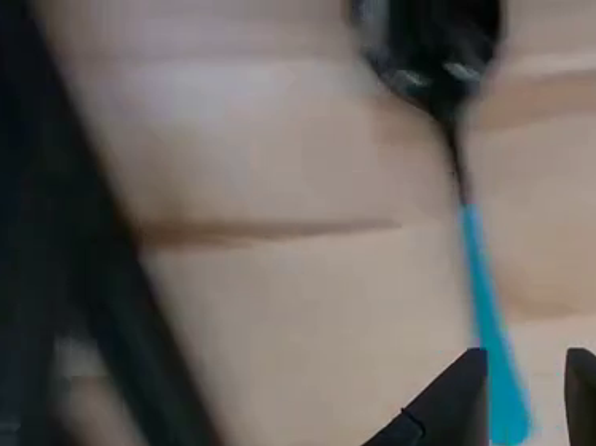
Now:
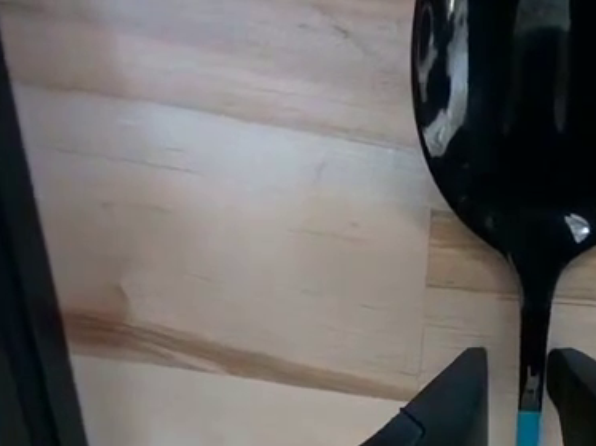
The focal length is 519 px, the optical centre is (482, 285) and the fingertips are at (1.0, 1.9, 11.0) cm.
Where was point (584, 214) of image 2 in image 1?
[465, 65]
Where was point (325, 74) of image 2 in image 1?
[274, 10]
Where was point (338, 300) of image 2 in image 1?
[327, 169]
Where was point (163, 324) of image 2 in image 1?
[215, 218]
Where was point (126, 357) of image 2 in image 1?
[188, 250]
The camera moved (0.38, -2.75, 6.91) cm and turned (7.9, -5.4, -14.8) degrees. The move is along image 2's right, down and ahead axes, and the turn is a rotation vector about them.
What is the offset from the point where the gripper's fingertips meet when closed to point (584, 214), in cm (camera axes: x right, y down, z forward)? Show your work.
In image 1: (465, 65)
Lens distortion: small
Without the rotation = (465, 65) rotated by (-7.9, 5.4, 14.8) degrees = (559, 152)
Disparity in y = 152 − 214 = -62 px
Pixels from centre = 152 − 285 = -133 px
Depth = (focal length × move down − pixels from centre × move ahead) / disparity = (519 × (-2.75) − (-133) × 6.91) / (-62) = (-1427.25 − (-919.03)) / (-62) = -508.22 / (-62) = 8.2 cm
Right of the camera = (x − centre x) × depth / focal length = (584 − 482) × 8.2 / 519 = 1.6 cm
Down from the camera = (y − centre y) × depth / focal length = (214 − 285) × 8.2 / 519 = -1.1 cm
Offset = (right, down, depth) − fingertips = (1.6, -1.1, 8.2) − (1.0, 1.9, 11.0) = (0.6, -3.0, -2.8) cm
Between the fingers? no
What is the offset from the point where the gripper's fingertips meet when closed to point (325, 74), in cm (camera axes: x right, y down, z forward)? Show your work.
In image 1: (274, 10)
Lens distortion: small
Without the rotation = (274, 10) rotated by (-7.9, 5.4, 14.8) degrees = (400, 68)
Disparity in x = 400 − 325 = 75 px
Pixels from centre = 400 − 482 = -82 px
Depth = (focal length × move right − pixels from centre × move ahead) / disparity = (519 × 0.38 − (-82) × 6.91) / 75 = (197.22 − (-566.62)) / 75 = 763.84 / 75 = 10.2 cm
Right of the camera = (x − centre x) × depth / focal length = (325 − 482) × 10.2 / 519 = -3.1 cm
Down from the camera = (y − centre y) × depth / focal length = (74 − 285) × 10.2 / 519 = -4.1 cm
Offset = (right, down, depth) − fingertips = (-3.1, -4.1, 10.2) − (1.0, 1.9, 11.0) = (-4.1, -6.0, -0.8) cm
Between the fingers? no
